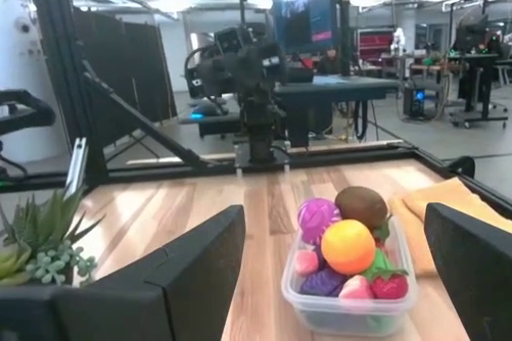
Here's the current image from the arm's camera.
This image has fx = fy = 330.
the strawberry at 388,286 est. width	1.2 in.
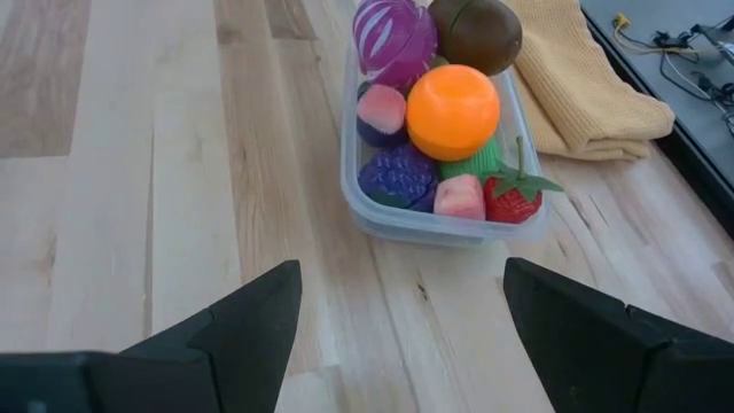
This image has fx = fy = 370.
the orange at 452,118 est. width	1.9 in.
